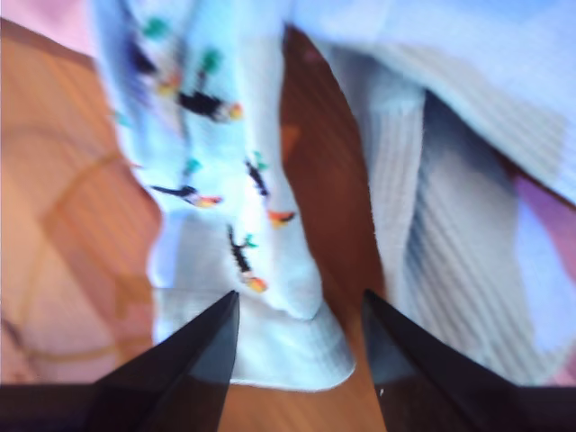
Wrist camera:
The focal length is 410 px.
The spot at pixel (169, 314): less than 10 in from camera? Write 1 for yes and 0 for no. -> 1
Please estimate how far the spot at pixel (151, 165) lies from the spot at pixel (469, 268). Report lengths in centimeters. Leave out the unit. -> 10.2
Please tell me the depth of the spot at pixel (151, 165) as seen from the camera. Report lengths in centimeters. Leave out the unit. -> 13.1
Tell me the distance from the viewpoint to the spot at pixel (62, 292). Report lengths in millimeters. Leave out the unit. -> 180
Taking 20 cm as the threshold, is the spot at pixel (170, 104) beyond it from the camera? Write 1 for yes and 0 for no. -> 0
